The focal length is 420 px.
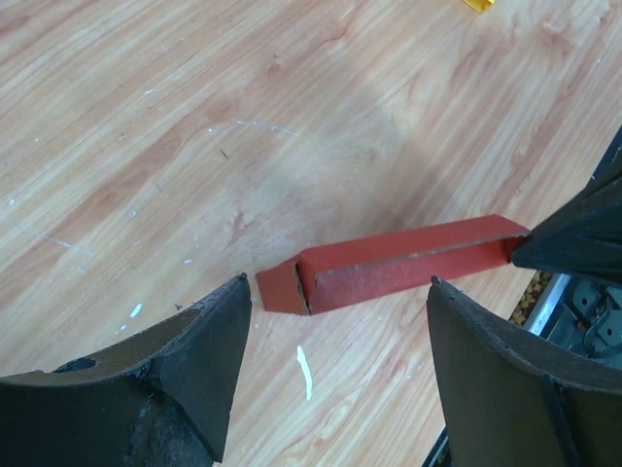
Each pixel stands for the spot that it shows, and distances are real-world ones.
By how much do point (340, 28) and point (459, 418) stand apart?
28.5 cm

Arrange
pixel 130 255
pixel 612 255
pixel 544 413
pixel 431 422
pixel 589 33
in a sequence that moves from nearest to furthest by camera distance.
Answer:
1. pixel 544 413
2. pixel 612 255
3. pixel 130 255
4. pixel 431 422
5. pixel 589 33

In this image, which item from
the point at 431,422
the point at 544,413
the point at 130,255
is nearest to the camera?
the point at 544,413

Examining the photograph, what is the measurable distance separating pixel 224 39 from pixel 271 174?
93 mm

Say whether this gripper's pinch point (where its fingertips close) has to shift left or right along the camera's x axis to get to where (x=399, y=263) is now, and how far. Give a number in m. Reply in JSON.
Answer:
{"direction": "right", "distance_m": 0.032}

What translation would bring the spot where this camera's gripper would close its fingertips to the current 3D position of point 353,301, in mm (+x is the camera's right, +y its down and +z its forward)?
(10, 12, 43)

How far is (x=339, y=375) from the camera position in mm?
273

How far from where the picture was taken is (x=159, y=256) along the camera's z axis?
0.812 ft

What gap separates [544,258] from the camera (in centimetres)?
21.1

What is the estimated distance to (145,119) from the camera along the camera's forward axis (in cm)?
25.5

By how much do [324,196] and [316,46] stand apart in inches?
4.29

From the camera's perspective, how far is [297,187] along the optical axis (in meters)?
0.281

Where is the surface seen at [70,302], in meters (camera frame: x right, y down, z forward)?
(-0.127, 0.036, 0.230)

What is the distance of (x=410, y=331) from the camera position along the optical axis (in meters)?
0.295

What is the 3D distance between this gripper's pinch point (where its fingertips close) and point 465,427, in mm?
63

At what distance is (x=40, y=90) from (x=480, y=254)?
0.834 ft

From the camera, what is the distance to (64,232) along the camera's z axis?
0.234 metres

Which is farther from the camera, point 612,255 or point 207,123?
point 207,123

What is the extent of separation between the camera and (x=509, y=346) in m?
0.084

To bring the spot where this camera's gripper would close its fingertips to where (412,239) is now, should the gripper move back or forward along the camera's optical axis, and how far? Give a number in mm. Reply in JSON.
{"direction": "forward", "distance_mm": 62}

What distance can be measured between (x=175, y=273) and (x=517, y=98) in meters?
0.319

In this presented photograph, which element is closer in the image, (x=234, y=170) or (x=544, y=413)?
(x=544, y=413)

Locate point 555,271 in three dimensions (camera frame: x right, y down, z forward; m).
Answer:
(0.130, 0.021, 0.213)

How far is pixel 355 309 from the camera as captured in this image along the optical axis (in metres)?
0.283

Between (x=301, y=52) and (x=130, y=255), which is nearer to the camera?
(x=130, y=255)

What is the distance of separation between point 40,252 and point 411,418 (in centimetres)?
24.9

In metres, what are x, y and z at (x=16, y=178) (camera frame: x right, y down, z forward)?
(-0.154, -0.029, 0.230)
